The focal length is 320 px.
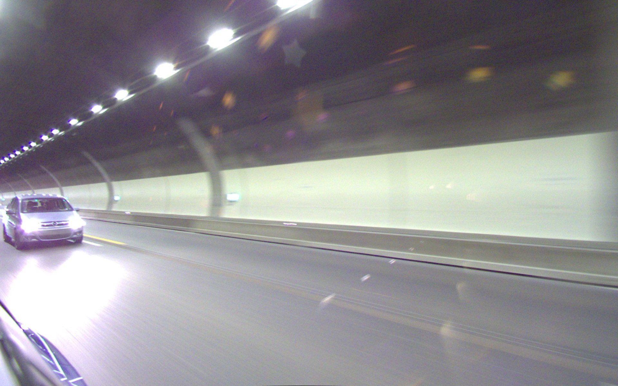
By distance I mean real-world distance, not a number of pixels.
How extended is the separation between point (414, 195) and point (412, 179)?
1.94 feet

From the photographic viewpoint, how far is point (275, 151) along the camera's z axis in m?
17.0

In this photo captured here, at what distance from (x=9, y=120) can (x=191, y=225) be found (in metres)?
28.1

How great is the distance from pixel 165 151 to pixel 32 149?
26.0 meters

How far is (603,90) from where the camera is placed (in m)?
8.46

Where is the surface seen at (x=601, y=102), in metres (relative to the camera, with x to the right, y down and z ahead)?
(7.95, -2.33, 8.60)

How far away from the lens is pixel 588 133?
9019 mm

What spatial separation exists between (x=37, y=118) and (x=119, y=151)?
6703 millimetres

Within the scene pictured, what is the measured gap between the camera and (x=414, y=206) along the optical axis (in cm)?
1253

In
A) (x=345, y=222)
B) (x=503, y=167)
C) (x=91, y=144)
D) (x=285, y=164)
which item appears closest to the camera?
(x=503, y=167)

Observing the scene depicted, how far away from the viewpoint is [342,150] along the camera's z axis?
14.3 meters

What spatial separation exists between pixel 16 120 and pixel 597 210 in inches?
1512

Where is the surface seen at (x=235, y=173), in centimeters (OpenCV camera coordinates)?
(-426, -113, 1986)

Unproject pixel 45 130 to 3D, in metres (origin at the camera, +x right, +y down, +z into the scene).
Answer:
(-24.84, -5.77, 30.82)

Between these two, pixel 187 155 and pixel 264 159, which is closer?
pixel 264 159

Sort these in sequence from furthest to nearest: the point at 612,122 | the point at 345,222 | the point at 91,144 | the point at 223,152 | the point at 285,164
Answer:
the point at 91,144, the point at 223,152, the point at 285,164, the point at 345,222, the point at 612,122

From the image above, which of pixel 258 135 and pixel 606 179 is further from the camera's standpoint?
pixel 258 135

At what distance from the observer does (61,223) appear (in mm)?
11286

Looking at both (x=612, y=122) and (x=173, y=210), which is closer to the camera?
(x=612, y=122)

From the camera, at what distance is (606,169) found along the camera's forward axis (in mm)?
8926

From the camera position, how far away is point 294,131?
15.4 m

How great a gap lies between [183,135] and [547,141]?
1889 centimetres

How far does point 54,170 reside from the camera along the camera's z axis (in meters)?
44.0
